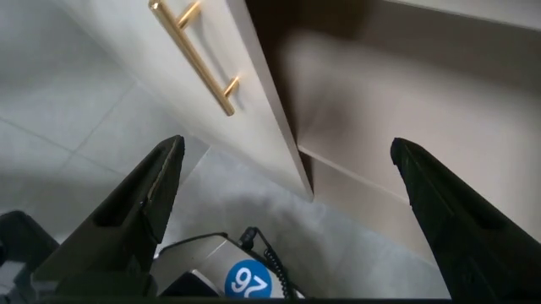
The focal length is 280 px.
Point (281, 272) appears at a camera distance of 22.8 inches.
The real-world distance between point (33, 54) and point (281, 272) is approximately 23.8 inches.
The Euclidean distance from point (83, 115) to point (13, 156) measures 5.4 inches.
